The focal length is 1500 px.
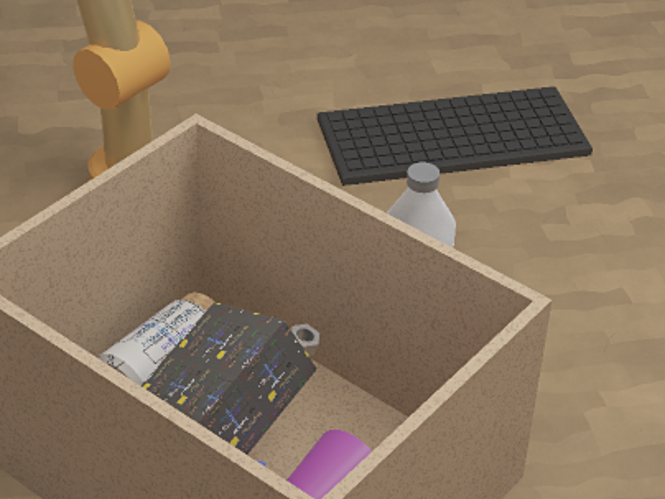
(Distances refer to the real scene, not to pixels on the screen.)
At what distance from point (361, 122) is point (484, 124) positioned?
0.479 ft

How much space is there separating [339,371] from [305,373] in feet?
0.446

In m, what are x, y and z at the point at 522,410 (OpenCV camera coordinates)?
(0.165, 0.140, 1.294)

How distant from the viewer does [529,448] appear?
1.402 m

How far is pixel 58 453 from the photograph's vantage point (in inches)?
50.16

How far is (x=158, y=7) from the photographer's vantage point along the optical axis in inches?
77.86

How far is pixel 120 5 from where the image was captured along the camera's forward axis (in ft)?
5.030

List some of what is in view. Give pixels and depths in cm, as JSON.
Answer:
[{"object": "keyboard", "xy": [451, 134], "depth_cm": 175.1}]

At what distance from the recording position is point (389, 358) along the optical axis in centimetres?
139.8

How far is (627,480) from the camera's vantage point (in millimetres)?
1375

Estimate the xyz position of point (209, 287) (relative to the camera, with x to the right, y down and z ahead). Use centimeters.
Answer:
(-12.5, 3.9, 153.4)

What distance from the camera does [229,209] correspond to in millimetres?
1443

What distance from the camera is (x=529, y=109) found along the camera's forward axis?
1797 mm
